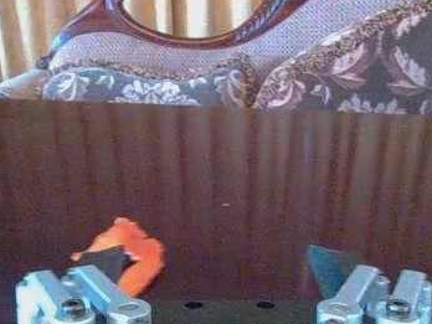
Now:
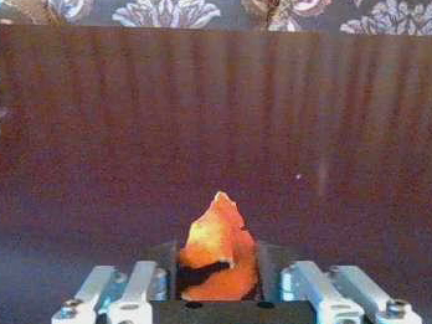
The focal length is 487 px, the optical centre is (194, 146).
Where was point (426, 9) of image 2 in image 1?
[387, 107]
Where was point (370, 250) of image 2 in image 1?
[273, 255]
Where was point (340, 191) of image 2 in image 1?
[258, 217]
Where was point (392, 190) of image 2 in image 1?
[300, 216]
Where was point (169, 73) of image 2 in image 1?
[134, 136]
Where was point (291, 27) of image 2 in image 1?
hidden
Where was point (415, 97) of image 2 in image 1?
[333, 155]
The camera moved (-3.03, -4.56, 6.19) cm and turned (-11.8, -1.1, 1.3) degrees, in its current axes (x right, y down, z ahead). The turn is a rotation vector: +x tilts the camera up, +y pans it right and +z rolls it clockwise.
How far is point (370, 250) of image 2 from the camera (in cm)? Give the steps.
In image 1: (273, 255)
Lens distortion: small
With the camera's turn undone = (273, 255) rotated by (11.8, 1.1, -1.3) degrees = (282, 151)
Shift in y = 151 - 250 = -99 px
Pixels from centre = 151 - 146 = 5 px
Depth = (focal length · move down - pixels from centre · move ahead) / shift = (487 · (-4.56) - 5 · 6.19) / (-99) = (-2220.72 - 30.95) / (-99) = -2251.67 / (-99) = 22.7 cm
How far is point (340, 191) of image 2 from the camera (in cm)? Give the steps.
In image 1: (258, 217)
Lens distortion: small
With the camera's turn undone = (258, 217) rotated by (11.8, 1.1, -1.3) degrees = (267, 115)
Shift in y = 115 - 191 = -76 px
Pixels from centre = 115 - 146 = -31 px
Depth = (focal length · move down - pixels from centre · move ahead) / shift = (487 · (-4.56) - (-31) · 6.19) / (-76) = (-2220.72 - (-191.89)) / (-76) = -2028.83 / (-76) = 26.7 cm
